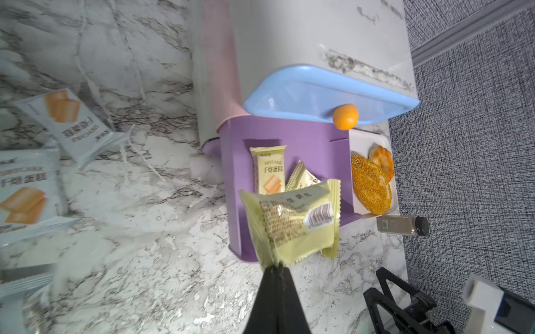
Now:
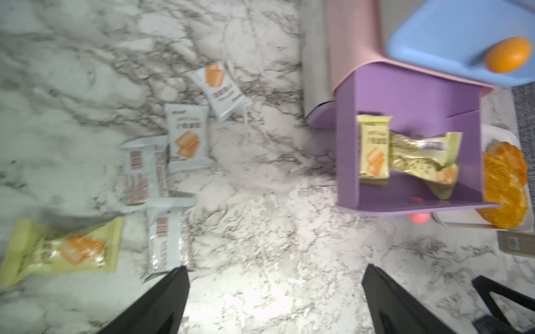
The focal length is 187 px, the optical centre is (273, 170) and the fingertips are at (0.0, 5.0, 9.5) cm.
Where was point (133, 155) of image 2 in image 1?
out of view
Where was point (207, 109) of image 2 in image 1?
[56, 152]
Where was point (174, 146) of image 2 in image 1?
[2, 211]
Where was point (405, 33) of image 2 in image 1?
[256, 101]
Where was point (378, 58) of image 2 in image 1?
[245, 113]
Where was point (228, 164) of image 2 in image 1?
[102, 215]
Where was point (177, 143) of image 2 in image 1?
[4, 207]
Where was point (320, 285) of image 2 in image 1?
[230, 314]
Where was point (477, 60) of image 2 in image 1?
[329, 114]
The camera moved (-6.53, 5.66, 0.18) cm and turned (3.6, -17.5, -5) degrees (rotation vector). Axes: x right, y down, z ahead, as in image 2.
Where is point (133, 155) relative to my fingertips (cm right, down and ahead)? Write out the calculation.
In image 1: out of view, so can't triangulate
Depth by eye: about 21.3 cm
Right of the camera = (x - centre x) * depth / focal length = (133 - 273) * 21.3 / 187 = -15.9 cm
Down from the camera = (y - centre y) * depth / focal length = (155 - 170) * 21.3 / 187 = -1.7 cm
From the fingertips = (right, down, depth) - fingertips = (-15.9, -1.7, 21.3) - (0.0, 5.0, 9.5) = (-15.9, -6.7, 11.8) cm
Would the fingertips close on that exact spot? no
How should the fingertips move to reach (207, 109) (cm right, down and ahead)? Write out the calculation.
In image 1: (56, 152)
Lens distortion: small
Corrected for the turn = (56, 152) rotated by (-3.6, 17.5, 5) degrees = (159, 154)
Parallax in x = 159 - 207 = -48 px
Pixels from centre = 159 - 273 = -114 px
Depth = (focal length * move right - pixels from centre * move ahead) / parallax = (187 * (-6.53) - (-114) * 0.18) / (-48) = (-1221.11 - (-20.52)) / (-48) = -1200.59 / (-48) = 25.0 cm
Right of the camera: about -8.9 cm
Down from the camera: about -7.7 cm
From the fingertips = (right, down, depth) - fingertips = (-8.9, -7.7, 25.0) - (0.0, 5.0, 9.5) = (-8.9, -12.7, 15.5) cm
Would the fingertips close on that exact spot? no
